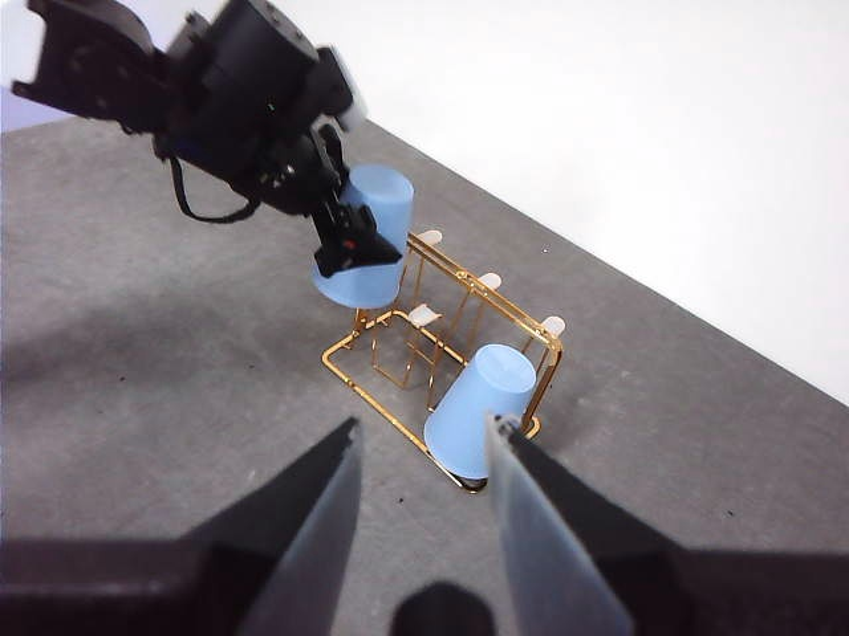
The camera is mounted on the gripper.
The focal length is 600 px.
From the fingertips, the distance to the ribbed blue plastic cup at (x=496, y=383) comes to 363 mm.
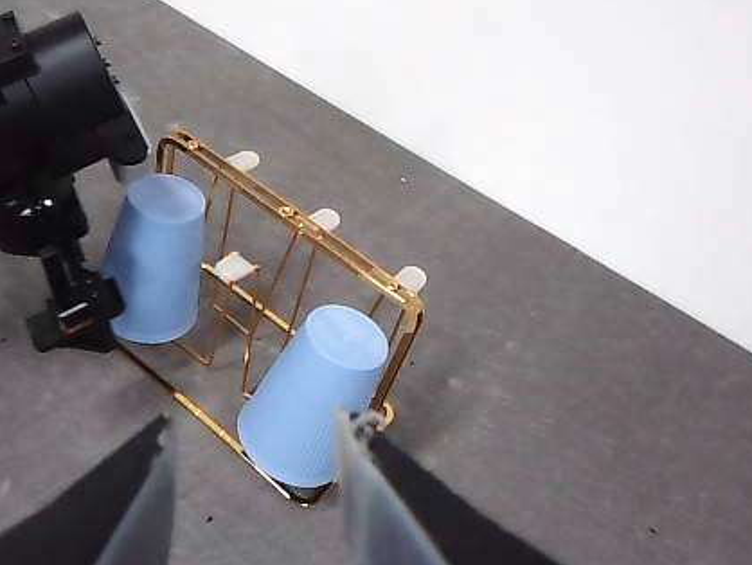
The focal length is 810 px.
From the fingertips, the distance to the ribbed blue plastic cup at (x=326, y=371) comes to 362 mm.
